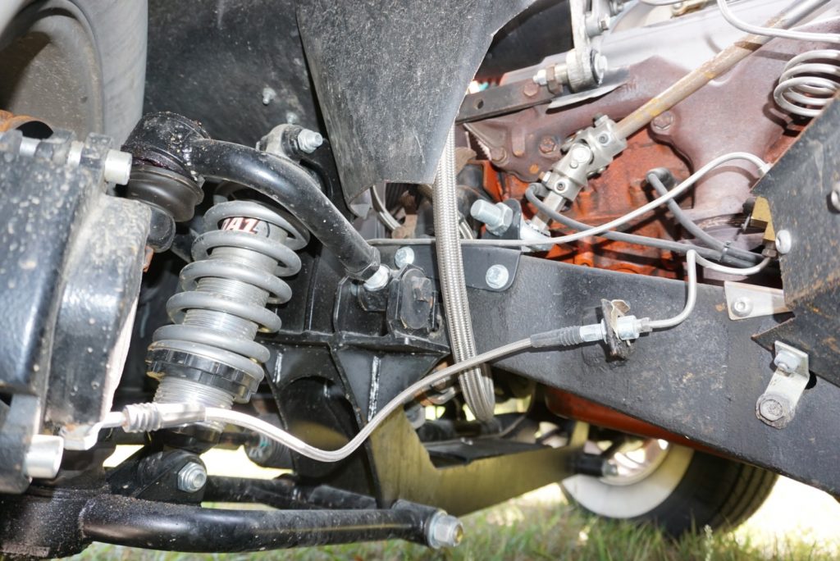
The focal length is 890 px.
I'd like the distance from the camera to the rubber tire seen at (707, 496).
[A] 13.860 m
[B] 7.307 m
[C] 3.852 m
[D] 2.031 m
[D]
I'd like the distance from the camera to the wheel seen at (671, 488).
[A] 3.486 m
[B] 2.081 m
[B]
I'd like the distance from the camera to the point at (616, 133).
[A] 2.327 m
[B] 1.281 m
[B]
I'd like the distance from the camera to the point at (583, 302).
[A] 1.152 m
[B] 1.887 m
[A]
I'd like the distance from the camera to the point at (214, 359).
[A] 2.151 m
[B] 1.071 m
[B]
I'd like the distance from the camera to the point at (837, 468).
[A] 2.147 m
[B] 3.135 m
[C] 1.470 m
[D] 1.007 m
[D]
